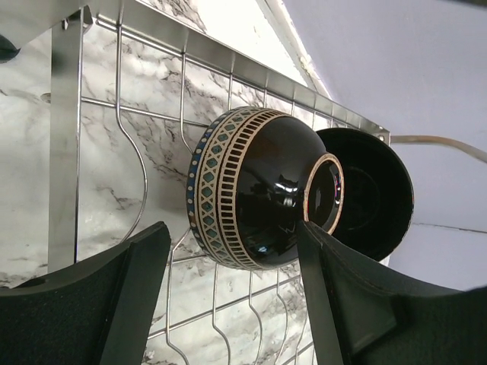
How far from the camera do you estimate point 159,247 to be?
13.3 cm

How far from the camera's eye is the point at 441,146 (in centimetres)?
44.7

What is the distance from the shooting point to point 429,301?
45 mm

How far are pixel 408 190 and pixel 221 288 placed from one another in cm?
18.0

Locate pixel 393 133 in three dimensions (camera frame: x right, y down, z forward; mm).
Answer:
(229, -81, 460)

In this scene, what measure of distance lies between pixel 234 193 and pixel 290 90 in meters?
0.189

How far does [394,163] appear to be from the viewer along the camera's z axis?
231 mm

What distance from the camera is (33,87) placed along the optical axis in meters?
0.153

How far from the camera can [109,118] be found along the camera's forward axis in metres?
0.184

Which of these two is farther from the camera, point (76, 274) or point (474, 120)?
point (474, 120)

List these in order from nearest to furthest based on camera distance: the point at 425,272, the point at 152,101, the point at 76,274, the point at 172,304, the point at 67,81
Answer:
the point at 76,274, the point at 67,81, the point at 152,101, the point at 172,304, the point at 425,272

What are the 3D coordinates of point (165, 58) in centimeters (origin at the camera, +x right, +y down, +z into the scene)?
(-5.8, -9.1, 21.0)

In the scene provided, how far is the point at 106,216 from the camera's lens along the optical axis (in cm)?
18.8

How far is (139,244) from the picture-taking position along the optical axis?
107 millimetres

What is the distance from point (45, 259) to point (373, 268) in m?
0.169

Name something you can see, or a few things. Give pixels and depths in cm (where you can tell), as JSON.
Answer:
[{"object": "dark brown bowl", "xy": [259, 190], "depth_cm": 15.7}, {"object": "lower-tier wires", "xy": [215, 310]}]

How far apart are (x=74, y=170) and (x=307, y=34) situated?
0.988 feet

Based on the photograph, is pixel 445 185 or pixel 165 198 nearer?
pixel 165 198
